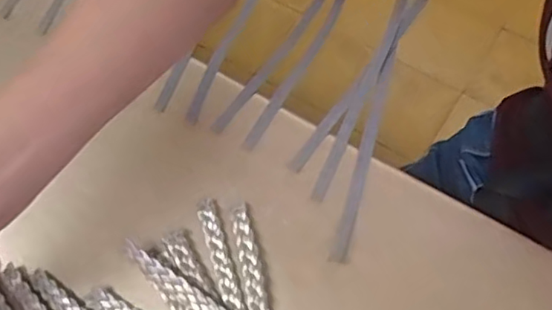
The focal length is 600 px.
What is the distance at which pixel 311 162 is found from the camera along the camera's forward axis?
399 mm

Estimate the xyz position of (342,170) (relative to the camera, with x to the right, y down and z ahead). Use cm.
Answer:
(4.4, 1.0, 39.8)

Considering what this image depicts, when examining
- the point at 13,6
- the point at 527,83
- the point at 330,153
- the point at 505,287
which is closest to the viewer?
the point at 505,287

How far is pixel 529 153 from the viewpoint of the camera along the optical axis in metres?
0.415

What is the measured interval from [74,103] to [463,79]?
1.037 m

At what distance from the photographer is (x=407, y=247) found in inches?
14.73

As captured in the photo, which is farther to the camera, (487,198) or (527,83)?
(527,83)

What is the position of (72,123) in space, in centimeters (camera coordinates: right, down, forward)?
(-10.6, -1.6, 30.9)

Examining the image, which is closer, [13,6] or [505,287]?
[505,287]

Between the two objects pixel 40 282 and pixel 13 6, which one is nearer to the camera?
pixel 40 282

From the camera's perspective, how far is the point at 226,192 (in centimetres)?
39.2

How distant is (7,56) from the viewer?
452 mm

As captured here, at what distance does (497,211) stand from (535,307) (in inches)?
3.31

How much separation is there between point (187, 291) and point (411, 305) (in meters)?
0.133

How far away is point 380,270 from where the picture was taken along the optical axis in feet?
1.205

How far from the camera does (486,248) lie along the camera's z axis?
370 mm

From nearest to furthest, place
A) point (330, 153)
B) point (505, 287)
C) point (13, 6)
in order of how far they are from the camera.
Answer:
point (505, 287) → point (330, 153) → point (13, 6)

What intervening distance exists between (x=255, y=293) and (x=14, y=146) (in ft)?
0.520

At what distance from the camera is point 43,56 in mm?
307

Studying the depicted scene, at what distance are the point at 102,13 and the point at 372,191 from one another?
200mm

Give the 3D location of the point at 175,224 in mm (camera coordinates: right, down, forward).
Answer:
(-65, 45, 387)

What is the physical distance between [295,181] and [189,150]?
0.250 feet

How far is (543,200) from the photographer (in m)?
0.404
